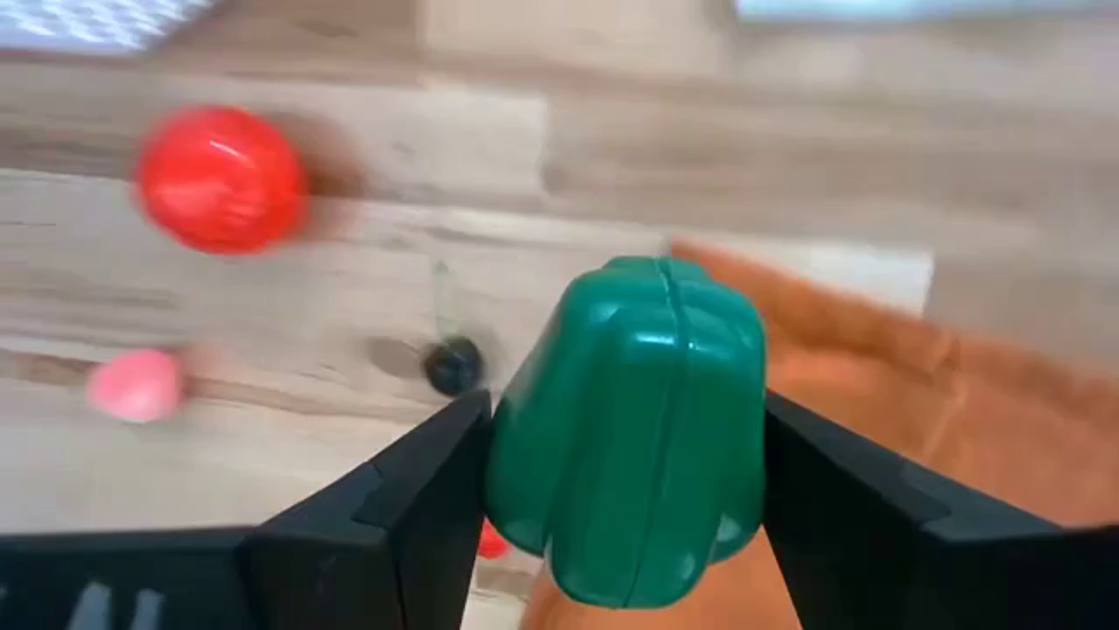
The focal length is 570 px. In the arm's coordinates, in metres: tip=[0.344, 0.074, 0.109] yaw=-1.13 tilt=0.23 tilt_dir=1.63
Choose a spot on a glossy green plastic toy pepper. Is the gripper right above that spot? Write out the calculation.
Glossy green plastic toy pepper: at (630, 429)
Where the gripper would land: (625, 412)
Error right in the picture ≈ 0.004 m
Error up in the picture ≈ 0.010 m (measured in the arm's xy plane; from this camera angle, the point appears below the landing spot)
Picture right, in the arm's axes = (cos(yaw), sin(yaw)) = (cos(-1.13), sin(-1.13)) = (0.427, -0.904)
Picture up, in the arm's axes = (-sin(yaw), cos(yaw)) = (0.904, 0.427)
Move = error right * picture right + error up * picture up = 0.004 * (0.427, -0.904) + 0.010 * (0.904, 0.427) = (0.011, 0.001) m
Target = tip + move = (0.344, 0.074) + (0.011, 0.001) = (0.355, 0.075) m
Length of the move = sqrt(0.011^2 + 0.001^2) = 0.011 m
Lined up (within 0.02 m)? 0.011 < 0.02, so yes
